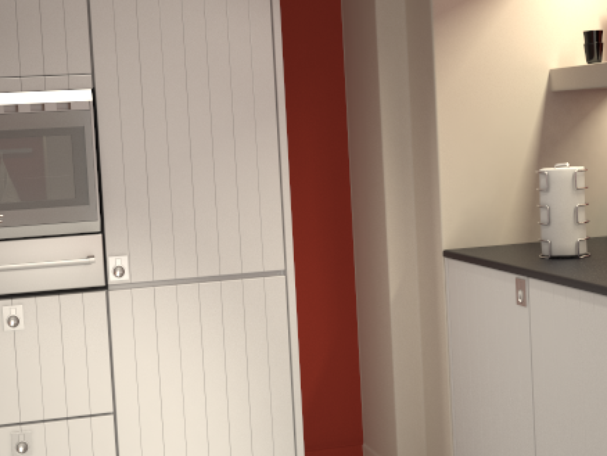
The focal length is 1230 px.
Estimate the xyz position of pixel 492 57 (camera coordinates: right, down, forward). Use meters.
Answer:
(0.69, -0.62, 4.47)

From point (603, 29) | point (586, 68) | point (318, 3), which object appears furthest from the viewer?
point (318, 3)

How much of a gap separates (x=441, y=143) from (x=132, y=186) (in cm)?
113

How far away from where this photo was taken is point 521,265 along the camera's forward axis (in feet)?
12.7

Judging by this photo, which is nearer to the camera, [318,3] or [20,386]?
[20,386]

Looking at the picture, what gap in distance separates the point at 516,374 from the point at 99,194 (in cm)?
154

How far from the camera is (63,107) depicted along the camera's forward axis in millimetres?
4045

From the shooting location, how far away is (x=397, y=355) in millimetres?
4734

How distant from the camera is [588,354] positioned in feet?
11.4

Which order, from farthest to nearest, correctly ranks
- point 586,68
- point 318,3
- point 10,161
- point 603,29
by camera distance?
point 318,3, point 603,29, point 586,68, point 10,161

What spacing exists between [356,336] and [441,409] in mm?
658

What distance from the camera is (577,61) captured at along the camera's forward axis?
15.0ft

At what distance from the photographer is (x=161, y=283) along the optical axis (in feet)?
13.8

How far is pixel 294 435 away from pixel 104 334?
77 centimetres

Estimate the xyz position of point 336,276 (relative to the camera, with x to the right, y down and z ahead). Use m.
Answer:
(0.13, 0.20, 5.10)

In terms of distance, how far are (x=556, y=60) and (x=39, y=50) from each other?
187 centimetres

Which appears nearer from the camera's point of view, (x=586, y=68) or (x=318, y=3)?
(x=586, y=68)

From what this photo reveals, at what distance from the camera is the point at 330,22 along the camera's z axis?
5023 mm

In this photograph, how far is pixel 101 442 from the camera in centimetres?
415

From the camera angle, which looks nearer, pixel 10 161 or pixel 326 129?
pixel 10 161

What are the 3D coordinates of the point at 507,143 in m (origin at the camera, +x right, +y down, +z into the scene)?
(0.75, -0.31, 4.51)

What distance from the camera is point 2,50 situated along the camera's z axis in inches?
157

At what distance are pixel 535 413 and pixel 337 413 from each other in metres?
1.45
